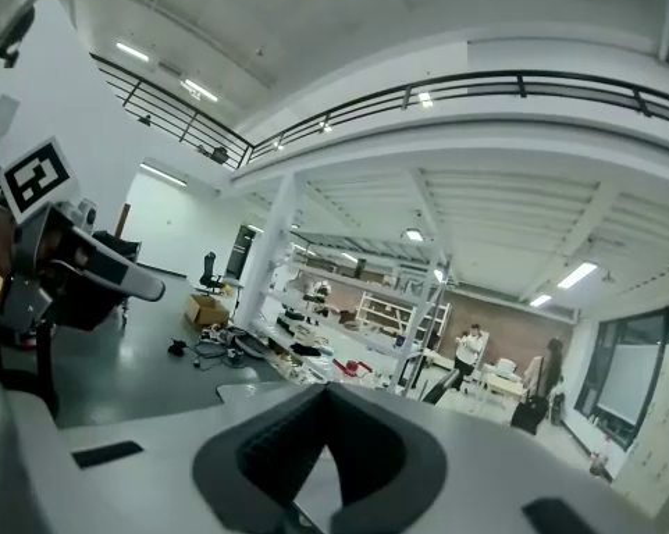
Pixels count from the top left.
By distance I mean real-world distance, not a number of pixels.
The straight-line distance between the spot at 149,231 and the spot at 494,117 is 21.8 feet.
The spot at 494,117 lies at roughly 4.1 feet from the camera.
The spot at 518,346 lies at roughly 13.8 feet from the camera.
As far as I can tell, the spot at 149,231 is 13.9 feet from the camera.
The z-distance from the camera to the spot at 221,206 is 18.1 feet.
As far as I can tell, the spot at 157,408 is 2.9 feet from the camera.
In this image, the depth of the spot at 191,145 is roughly 13.2 feet.
